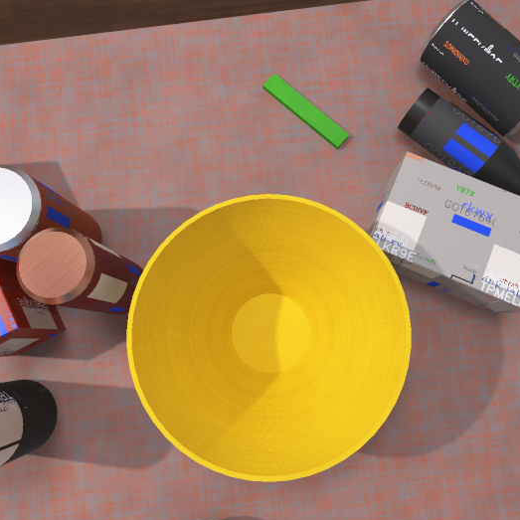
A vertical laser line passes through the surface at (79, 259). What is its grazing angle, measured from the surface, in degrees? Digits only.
90

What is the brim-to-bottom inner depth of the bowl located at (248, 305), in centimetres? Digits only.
10.5

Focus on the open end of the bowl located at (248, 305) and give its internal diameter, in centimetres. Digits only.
19.5

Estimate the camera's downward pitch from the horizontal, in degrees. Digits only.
80

